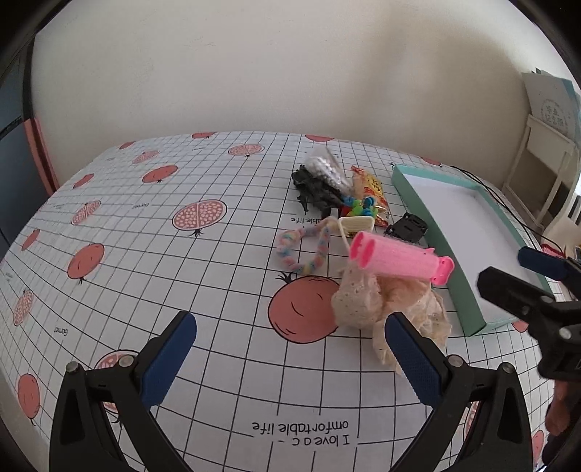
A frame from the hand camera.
1. Depth of the spot at (317, 438) from the viewer (centimeters)? Digits only.
11.0
2. When you look at this picture and think about how far things are from the camera, which would you say is nearer, the spot at (178, 415) or the spot at (223, 187)?
spot at (178, 415)
3. between the spot at (426, 228) and the spot at (333, 322) which is further from camera
spot at (426, 228)
4. For the log: distance between the spot at (177, 279) and the spot at (333, 322) (centimeters)? Digits only.
15.1
5. How far away from the viewer does the spot at (273, 256) sit (centimeters)? Digits only.
22.1
6. How far is the spot at (177, 279) from me, looking through this camera (centimeters)? Digits only.
19.6
7. Tell me the distance between the spot at (273, 256) and the spot at (317, 438). I need it in centimeters. Digits only.
16.9
